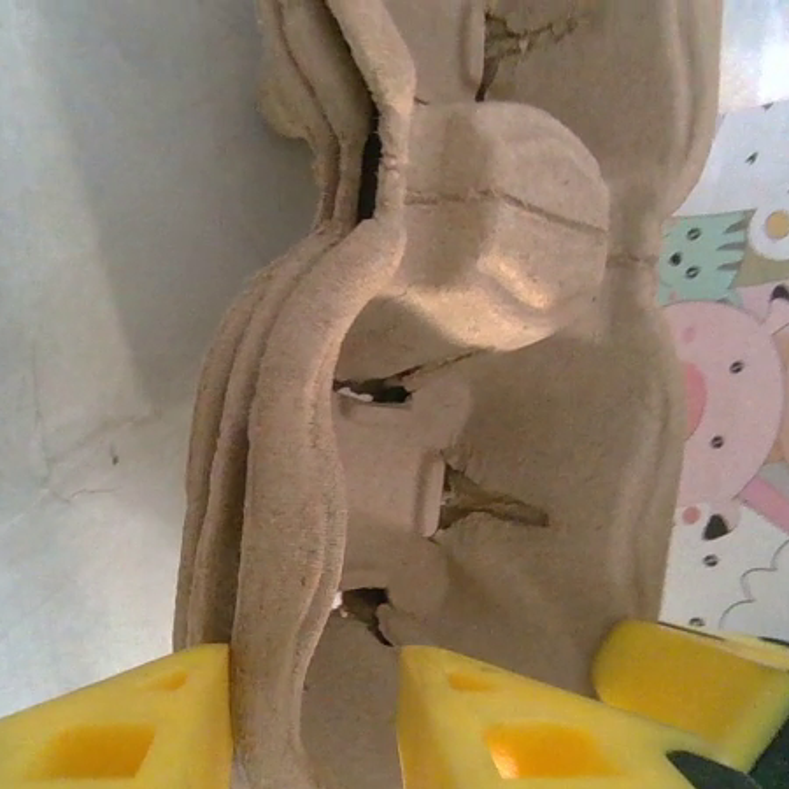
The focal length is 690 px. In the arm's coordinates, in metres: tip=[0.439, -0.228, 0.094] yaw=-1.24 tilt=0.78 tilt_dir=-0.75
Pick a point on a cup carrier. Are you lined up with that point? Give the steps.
Cup carrier: pixel (463, 439)
Spot straight below the gripper: (101, 564)
Gap right in the picture: about 0.070 m
Gap up in the picture: about 0.023 m
Picture right, in the arm's axes = (cos(yaw), sin(yaw)) = (cos(-1.24), sin(-1.24)) = (0.325, -0.946)
Picture up, in the arm's axes = (-sin(yaw), cos(yaw)) = (0.946, 0.325)
Move = gap right * picture right + gap up * picture up = 0.070 * (0.325, -0.946) + 0.023 * (0.946, 0.325) = (0.045, -0.059) m
New position = tip + move = (0.439, -0.228) + (0.045, -0.059) = (0.484, -0.287) m
Distance to move = sqrt(0.045^2 + (-0.059)^2) = 0.074 m
Lined up (within 0.02 m)? 0.074 >= 0.02, so no
